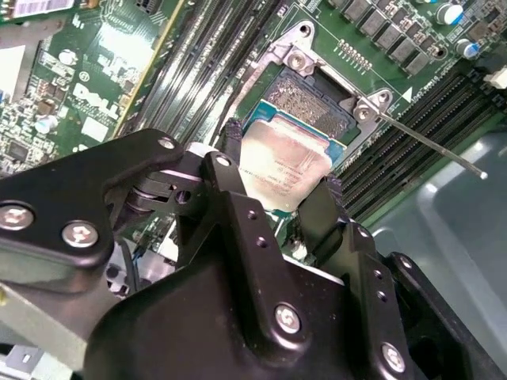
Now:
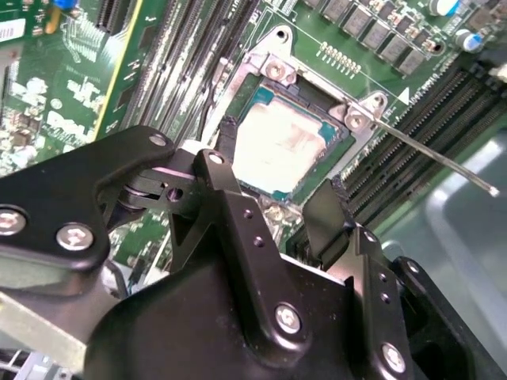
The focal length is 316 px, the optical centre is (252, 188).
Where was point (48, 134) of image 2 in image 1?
[72, 105]
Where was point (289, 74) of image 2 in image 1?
[308, 66]
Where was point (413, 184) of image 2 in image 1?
[408, 176]
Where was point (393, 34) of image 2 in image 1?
[403, 37]
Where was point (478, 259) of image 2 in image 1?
[462, 243]
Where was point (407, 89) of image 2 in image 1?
[411, 88]
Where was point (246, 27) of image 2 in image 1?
[273, 19]
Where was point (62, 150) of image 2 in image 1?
[83, 125]
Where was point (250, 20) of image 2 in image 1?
[278, 14]
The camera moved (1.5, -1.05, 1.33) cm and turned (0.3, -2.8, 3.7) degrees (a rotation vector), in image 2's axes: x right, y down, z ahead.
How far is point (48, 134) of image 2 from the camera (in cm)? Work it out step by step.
Same point in image 1: (72, 105)
Lens distortion: small
Without the rotation = (72, 105) rotated by (-0.3, 2.8, -3.7) degrees = (87, 120)
Disparity in x = 87 - 48 = 39 px
Pixels from centre = 87 - 252 = -165 px
Depth = (focal length * move right - pixels from centre * move ahead) / disparity = (316 * 1.5 - (-165) * 1.33) / 39 = (474 - (-219.45)) / 39 = 693.45 / 39 = 17.8 cm
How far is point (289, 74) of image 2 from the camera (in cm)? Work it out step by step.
Same point in image 1: (308, 66)
Lens distortion: small
Without the rotation = (308, 66) rotated by (-0.3, 2.8, -3.7) degrees = (316, 63)
Disparity in x = 316 - 289 = 27 px
Pixels from centre = 316 - 252 = 64 px
Depth = (focal length * move right - pixels from centre * move ahead) / disparity = (316 * 1.5 - 64 * 1.33) / 27 = (474 - 85.12) / 27 = 388.88 / 27 = 14.4 cm
